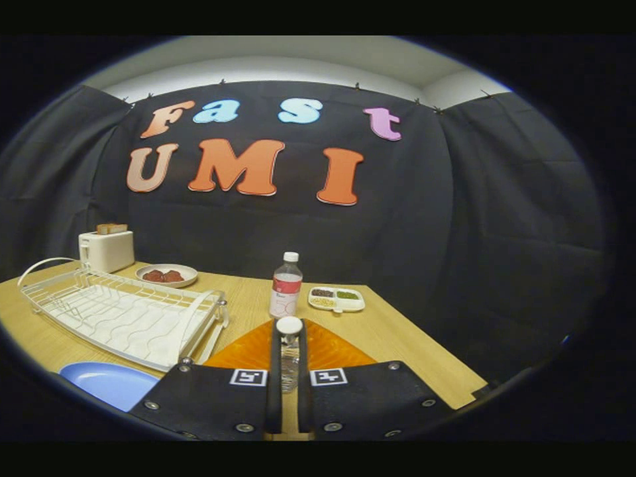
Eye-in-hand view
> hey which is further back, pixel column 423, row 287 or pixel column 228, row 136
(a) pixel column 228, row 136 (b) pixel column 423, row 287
b
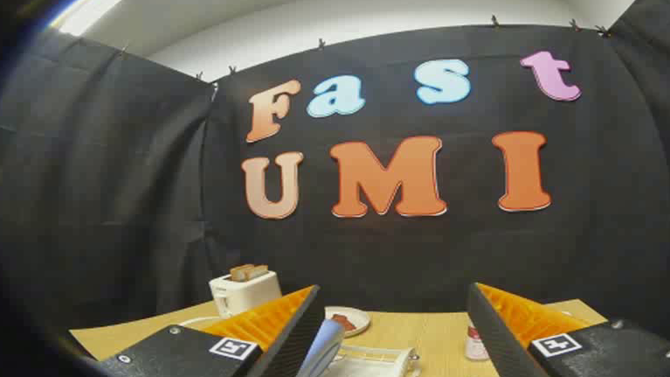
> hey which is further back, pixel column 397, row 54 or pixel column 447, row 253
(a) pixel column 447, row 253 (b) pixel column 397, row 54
b
